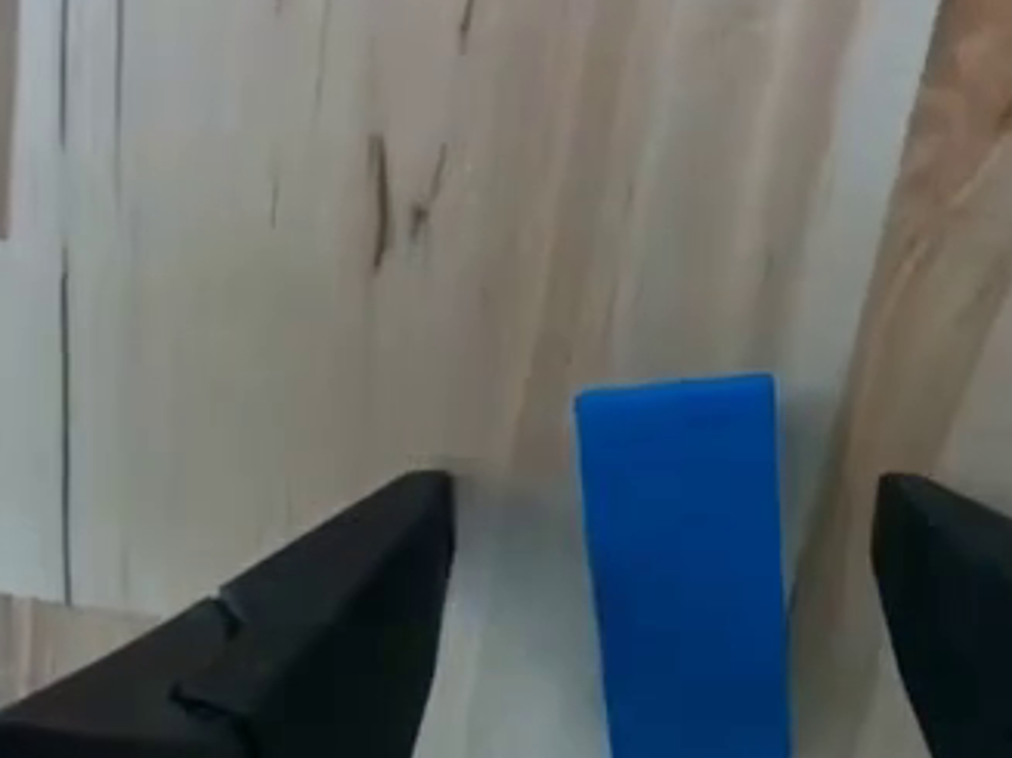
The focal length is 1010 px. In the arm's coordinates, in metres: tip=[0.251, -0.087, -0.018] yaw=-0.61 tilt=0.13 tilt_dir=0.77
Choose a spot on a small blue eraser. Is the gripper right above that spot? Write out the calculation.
Small blue eraser: at (682, 580)
Going straight down, the gripper lands at: (680, 522)
Gap right in the image ≈ 0.000 m
Gap up in the image ≈ -0.006 m
Image right, in the arm's axes = (cos(yaw), sin(yaw)) = (cos(-0.61), sin(-0.61)) = (0.820, -0.573)
Image up, in the arm's axes = (-sin(yaw), cos(yaw)) = (0.573, 0.820)
Move = gap right · image right + gap up · image up = 0.000 · (0.820, -0.573) + (-0.006) · (0.573, 0.820) = (-0.003, -0.005) m
Goal = tip + move = (0.251, -0.087) + (-0.003, -0.005) = (0.248, -0.092) m
Length of the move = √((-0.003)² + (-0.005)²) = 0.006 m
Lined up (within 0.02 m)? 0.006 < 0.02, so yes
